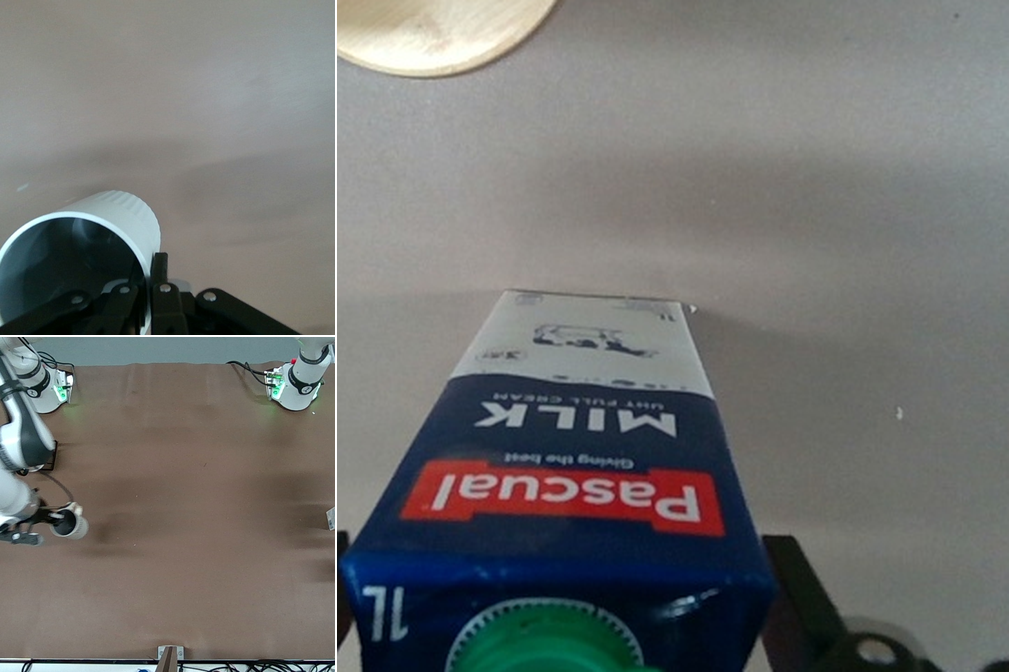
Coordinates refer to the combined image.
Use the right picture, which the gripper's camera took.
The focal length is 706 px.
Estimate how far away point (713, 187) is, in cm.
28.3
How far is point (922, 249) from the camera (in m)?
0.288
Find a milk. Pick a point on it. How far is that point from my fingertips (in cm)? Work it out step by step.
Where the fingertips would meet: pixel (555, 577), depth ≈ 16.4 cm
Milk: pixel (585, 449), depth ≈ 15.0 cm
Ahead = object depth − fingertip depth = 15.0 − 16.4 = -1.4 cm
Right of the fingertips ≈ 0.7 cm
Down from the fingertips ≈ -3.3 cm
Straight-line distance = √(ahead² + right² + down²) = √((-1.4)² + 0.7² + (-3.3)²) = 3.7 cm
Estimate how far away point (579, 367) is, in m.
0.202
